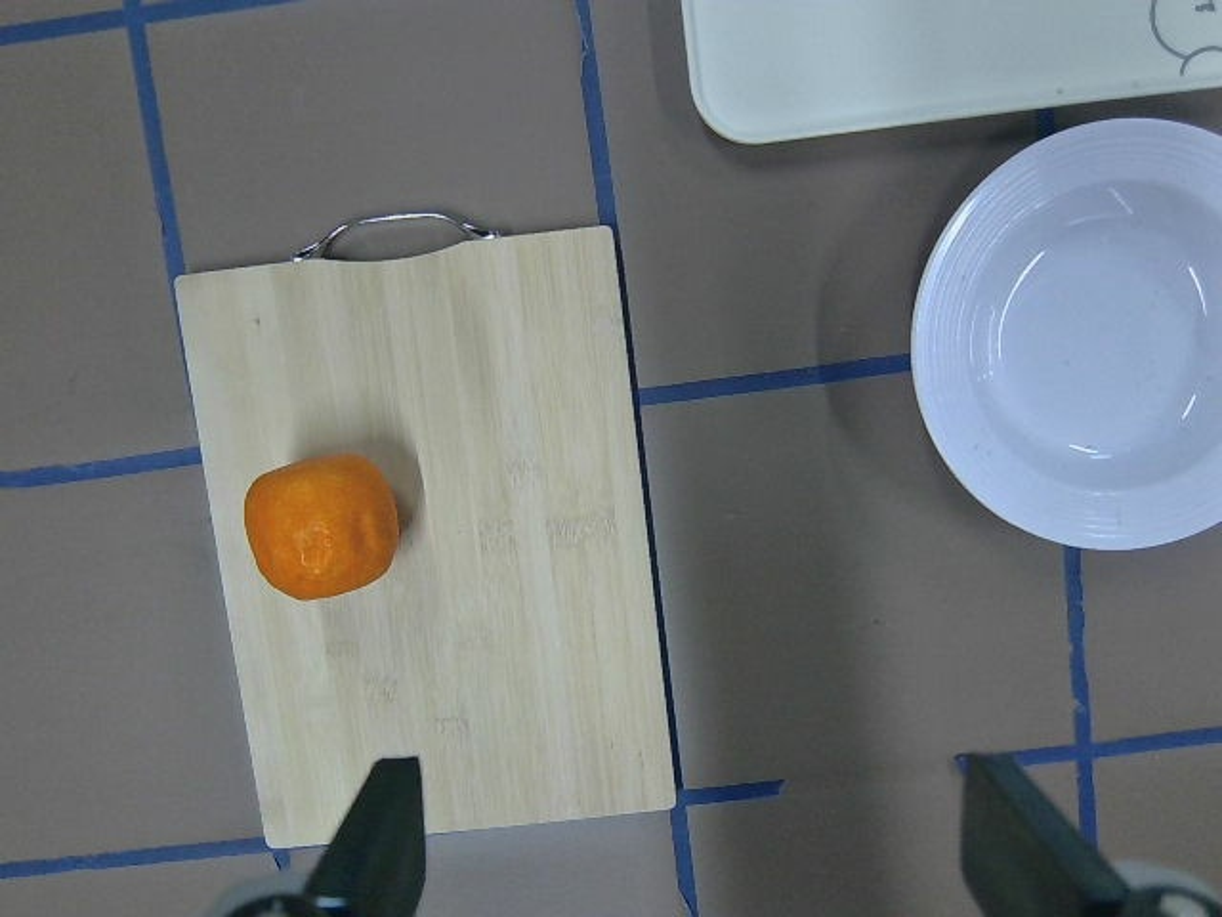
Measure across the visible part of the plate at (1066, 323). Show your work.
Physical size ≈ 21.3 cm
Edge pixels: (1067, 130), (1067, 543)
Size in pixels = 543 - 130 = 413 px
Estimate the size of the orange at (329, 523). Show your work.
Physical size ≈ 7.3 cm
Edge pixels: (252, 550), (395, 502)
Size in pixels = √((395 - 252)² + (550 - 502)²) = 151 px
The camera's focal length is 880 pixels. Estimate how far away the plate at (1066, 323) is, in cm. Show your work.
Depth = focal length × physical size / size in pixels = 880 × 21.3 / 413 = 45.4 cm
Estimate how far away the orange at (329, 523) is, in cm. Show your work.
Depth = focal length × physical size / size in pixels = 880 × 7.3 / 151 = 42.5 cm
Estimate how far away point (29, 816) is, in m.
0.53
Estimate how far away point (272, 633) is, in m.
0.50
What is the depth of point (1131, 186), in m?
0.46
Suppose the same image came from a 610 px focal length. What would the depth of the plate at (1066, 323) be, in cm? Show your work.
Depth = focal length × physical size / size in pixels = 610 × 21.3 / 413 = 31.5 cm
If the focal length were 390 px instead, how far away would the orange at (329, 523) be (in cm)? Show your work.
Depth = focal length × physical size / size in pixels = 390 × 7.3 / 151 = 18.9 cm
